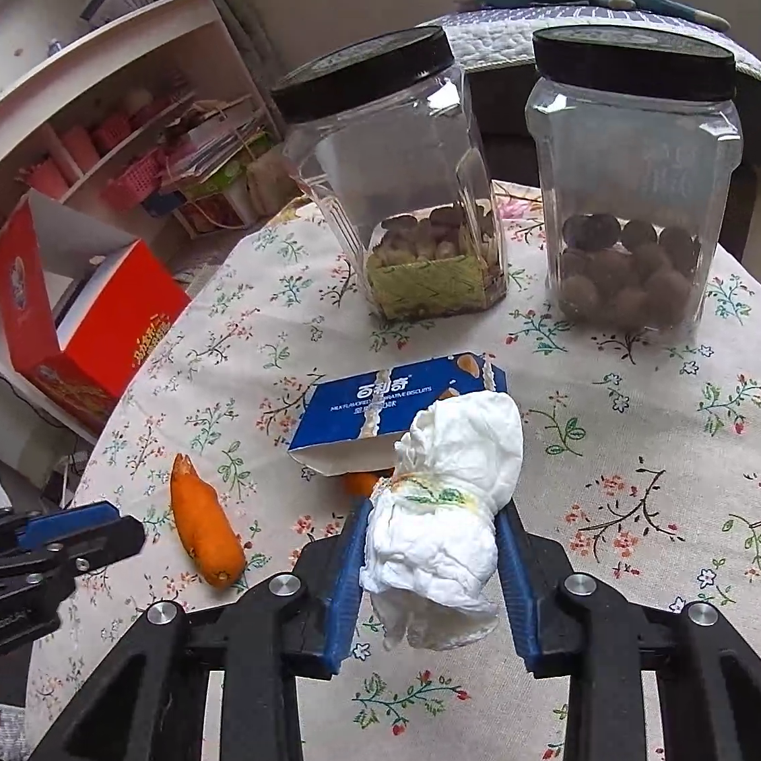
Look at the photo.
Operator: If this photo were rotated 90 degrees counterclockwise, would the open red box near <98, 328> end up nearer the top or bottom?
1. top
2. bottom
Robot: 2.
Operator: Is the left half of the image free of the part of the open red box near <98, 328>?
1. no
2. yes
Robot: 1.
